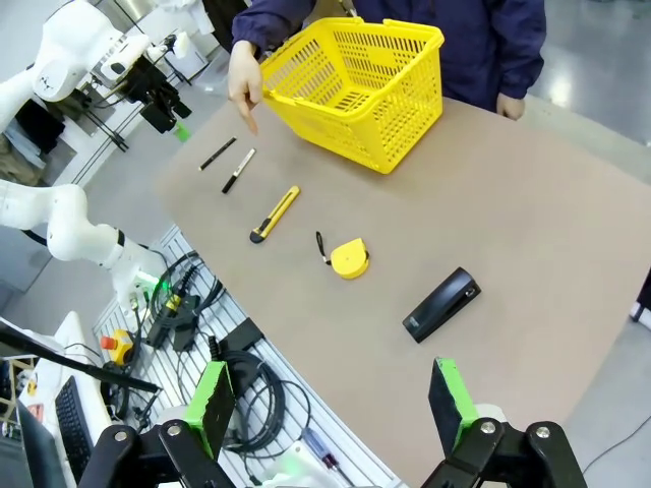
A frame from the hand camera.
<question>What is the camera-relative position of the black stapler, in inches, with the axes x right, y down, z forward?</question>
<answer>(7.0, 1.9, 18.3)</answer>
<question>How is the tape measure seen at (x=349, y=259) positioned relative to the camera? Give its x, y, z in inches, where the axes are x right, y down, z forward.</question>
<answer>(1.5, 0.5, 23.4)</answer>
